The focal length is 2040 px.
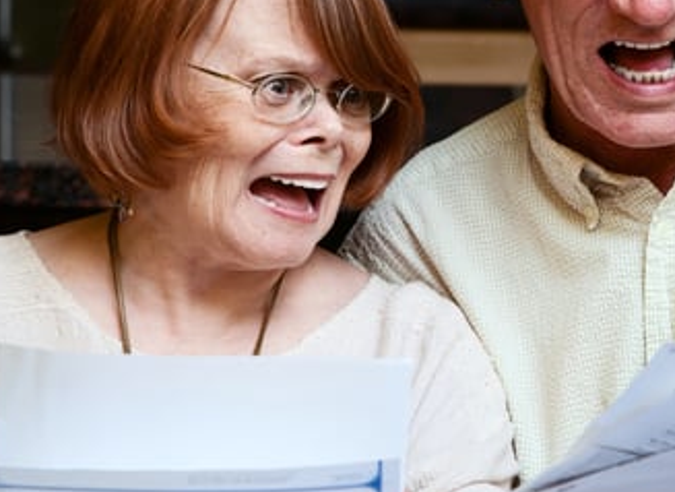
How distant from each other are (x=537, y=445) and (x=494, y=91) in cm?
107

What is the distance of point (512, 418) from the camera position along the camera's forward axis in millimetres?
1591

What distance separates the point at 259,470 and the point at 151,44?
0.49 meters

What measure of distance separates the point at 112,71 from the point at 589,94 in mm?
371

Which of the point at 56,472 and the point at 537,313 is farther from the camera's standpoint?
the point at 537,313

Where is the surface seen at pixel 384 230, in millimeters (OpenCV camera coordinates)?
(39, -13, 1693)

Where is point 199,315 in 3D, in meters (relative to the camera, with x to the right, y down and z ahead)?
(-0.10, 0.05, 1.53)

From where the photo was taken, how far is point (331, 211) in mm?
1470

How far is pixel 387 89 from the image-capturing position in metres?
1.49

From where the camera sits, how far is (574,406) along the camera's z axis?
5.21 feet

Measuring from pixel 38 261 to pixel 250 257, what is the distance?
0.61ft

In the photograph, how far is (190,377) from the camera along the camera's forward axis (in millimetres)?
1152

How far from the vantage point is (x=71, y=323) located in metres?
1.51

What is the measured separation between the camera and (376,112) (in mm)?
1507

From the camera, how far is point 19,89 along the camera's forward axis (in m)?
2.67

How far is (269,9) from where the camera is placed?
56.9 inches

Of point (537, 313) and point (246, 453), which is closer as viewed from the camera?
point (246, 453)

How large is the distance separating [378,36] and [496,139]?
268 mm

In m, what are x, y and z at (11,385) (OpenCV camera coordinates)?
(-0.19, 0.08, 1.18)

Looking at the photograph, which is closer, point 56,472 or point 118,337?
point 56,472

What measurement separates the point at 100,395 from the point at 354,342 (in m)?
0.37
